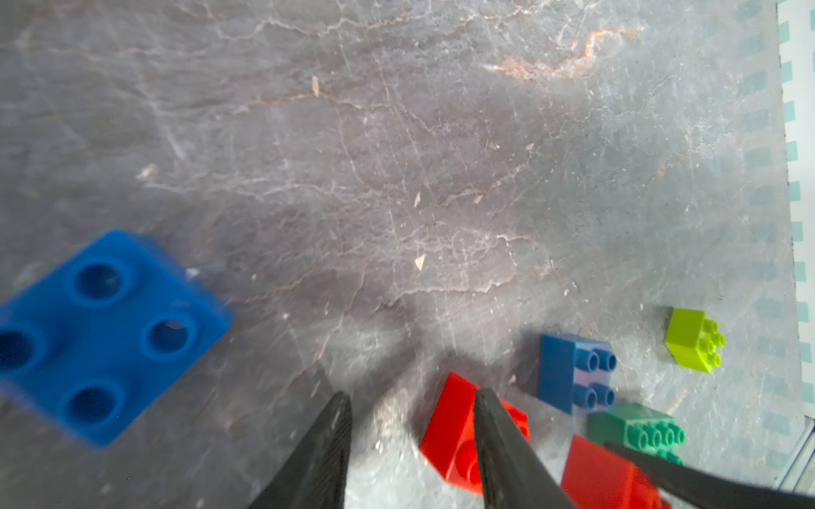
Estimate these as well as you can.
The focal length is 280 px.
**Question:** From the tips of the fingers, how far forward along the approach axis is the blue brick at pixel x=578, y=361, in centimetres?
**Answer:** The blue brick at pixel x=578, y=361: 3.8cm.

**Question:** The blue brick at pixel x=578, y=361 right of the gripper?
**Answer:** yep

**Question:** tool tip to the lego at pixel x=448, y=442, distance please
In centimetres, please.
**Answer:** 2.6cm, roughly.

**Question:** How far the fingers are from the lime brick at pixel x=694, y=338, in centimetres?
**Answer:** 23.6cm, roughly.

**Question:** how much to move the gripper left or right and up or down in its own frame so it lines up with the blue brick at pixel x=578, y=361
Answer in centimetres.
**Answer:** You'd move 8.3cm right and 2.1cm down.

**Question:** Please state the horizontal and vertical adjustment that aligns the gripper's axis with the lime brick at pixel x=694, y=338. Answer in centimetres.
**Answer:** It's 20.8cm right and 6.0cm down.

